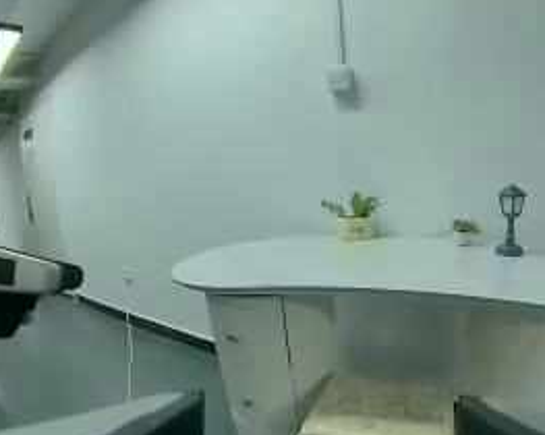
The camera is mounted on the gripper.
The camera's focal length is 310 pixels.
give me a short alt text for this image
White curved desk with plants and a lantern

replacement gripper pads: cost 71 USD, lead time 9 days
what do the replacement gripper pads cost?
71 USD

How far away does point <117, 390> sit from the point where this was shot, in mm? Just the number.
1527

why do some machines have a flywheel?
It stores rotational energy to keep the machine's speed steady.

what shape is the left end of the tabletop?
It's rounded, curving smoothly instead of ending in a corner.

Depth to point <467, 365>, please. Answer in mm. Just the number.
632

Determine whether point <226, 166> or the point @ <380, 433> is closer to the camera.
point @ <380, 433>

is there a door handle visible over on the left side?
Yes, there is

